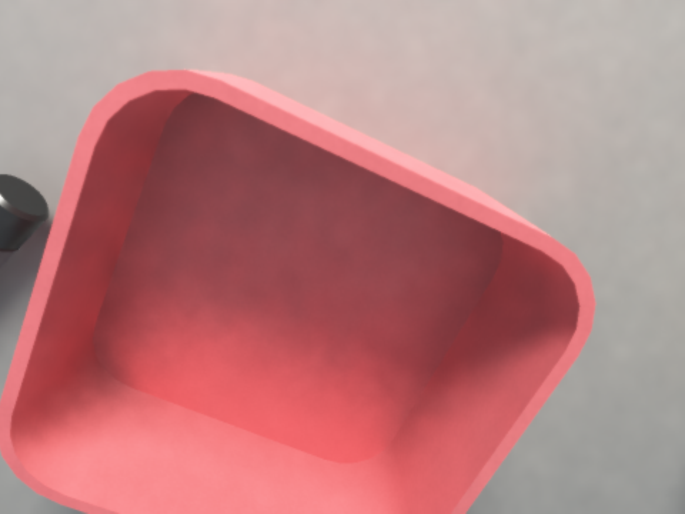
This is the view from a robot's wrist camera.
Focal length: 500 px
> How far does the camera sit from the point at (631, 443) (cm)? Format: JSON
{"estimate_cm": 14.9}
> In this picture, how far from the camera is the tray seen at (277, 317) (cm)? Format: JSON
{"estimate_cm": 12.7}
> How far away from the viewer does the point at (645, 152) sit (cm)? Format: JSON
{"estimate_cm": 12.1}
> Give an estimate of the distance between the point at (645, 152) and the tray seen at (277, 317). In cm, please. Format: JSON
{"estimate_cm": 9.7}
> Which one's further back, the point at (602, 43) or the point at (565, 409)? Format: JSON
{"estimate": "point at (565, 409)"}
